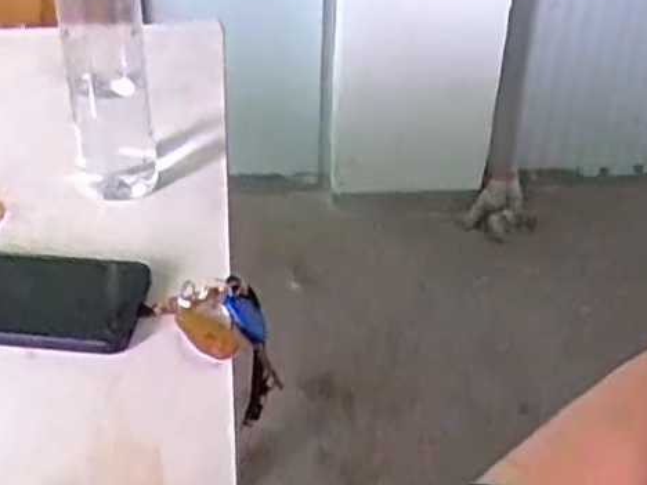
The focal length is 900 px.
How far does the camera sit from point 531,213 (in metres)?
1.720

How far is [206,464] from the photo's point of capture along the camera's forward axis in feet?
1.487

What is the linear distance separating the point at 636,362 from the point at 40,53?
0.573m

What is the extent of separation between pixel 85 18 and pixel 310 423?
1080mm

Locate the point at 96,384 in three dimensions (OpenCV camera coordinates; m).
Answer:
(-0.128, 0.080, 0.502)

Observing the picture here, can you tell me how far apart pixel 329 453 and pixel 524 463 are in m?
1.224

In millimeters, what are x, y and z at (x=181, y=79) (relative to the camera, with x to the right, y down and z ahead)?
(-122, -140, 761)

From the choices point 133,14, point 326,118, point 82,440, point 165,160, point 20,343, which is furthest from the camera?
point 326,118

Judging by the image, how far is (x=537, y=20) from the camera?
4.406 feet

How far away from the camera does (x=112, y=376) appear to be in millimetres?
506

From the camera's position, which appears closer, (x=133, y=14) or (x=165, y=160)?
(x=133, y=14)

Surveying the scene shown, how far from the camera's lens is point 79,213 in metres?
0.635

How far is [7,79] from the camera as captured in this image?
2.449 ft

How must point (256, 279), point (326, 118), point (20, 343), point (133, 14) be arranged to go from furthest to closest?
point (326, 118) → point (256, 279) → point (133, 14) → point (20, 343)

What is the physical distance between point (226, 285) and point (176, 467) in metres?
0.138

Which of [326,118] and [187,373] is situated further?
[326,118]

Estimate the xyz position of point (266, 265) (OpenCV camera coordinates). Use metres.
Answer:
(-0.110, 0.044, 1.702)

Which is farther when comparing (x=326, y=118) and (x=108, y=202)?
(x=326, y=118)

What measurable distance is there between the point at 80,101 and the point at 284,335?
1.229m

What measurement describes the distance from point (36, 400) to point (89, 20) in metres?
0.256

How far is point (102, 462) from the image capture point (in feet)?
1.484

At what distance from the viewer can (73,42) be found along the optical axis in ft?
1.987

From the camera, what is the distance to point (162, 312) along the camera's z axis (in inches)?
21.53
